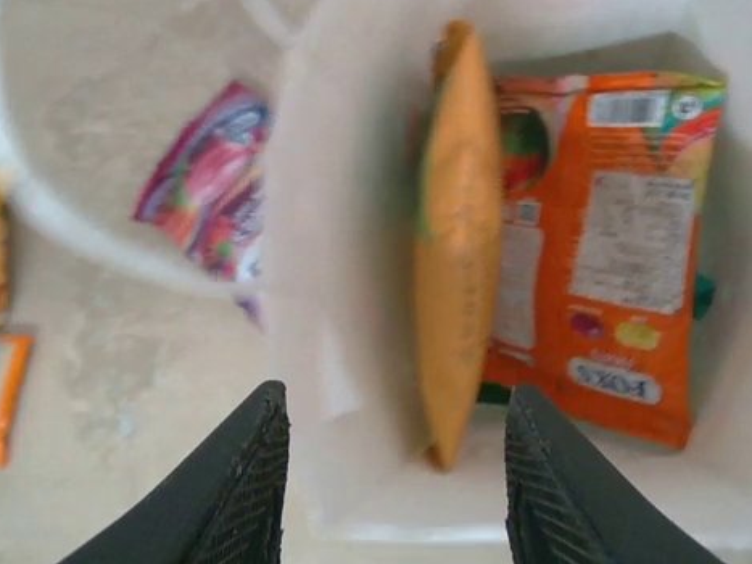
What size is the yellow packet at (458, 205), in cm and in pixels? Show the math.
Real size ~ 17.0 cm
Endpoints: (451, 466), (464, 23)
Size in the image = sqrt((464 - 451)**2 + (466 - 23)**2) = 443 px
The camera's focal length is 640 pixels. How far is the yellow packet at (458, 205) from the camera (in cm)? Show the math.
Distance from the camera = focal length * real size / size in the image = 640 * 17.0 / 443 = 24.6 cm
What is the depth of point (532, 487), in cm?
7.6
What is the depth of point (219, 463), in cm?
7.2
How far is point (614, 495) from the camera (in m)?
0.065
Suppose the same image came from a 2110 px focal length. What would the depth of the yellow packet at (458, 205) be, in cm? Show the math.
Distance from the camera = focal length * real size / size in the image = 2110 * 17.0 / 443 = 81.0 cm
